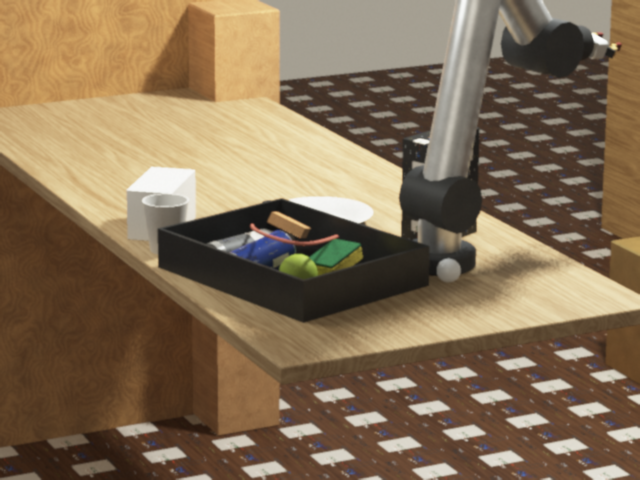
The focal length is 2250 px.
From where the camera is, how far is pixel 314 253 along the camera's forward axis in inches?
165.09

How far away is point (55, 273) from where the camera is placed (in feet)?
17.787

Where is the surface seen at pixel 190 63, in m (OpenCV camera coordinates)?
(-0.311, -0.424, 5.413)

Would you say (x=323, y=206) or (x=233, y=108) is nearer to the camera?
(x=323, y=206)

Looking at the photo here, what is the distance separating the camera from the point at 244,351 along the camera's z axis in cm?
376.0

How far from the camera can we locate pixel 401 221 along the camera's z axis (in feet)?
13.917

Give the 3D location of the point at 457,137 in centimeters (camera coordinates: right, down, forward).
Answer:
(24.7, -18.4, 404.5)

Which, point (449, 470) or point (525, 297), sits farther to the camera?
point (449, 470)

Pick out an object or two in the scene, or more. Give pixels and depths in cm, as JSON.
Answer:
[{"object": "ball", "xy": [448, 270], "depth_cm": 402.1}]

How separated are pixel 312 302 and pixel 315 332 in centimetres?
6.9

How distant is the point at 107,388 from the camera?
5569 millimetres

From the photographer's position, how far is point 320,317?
3.860 m

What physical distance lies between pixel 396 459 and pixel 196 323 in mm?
610

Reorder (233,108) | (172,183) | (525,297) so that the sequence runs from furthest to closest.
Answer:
(233,108), (172,183), (525,297)

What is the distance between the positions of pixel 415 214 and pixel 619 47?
1.784 ft

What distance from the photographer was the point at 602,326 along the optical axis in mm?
3889

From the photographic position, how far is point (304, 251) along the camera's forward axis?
13.794ft

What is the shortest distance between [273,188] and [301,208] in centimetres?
38.3
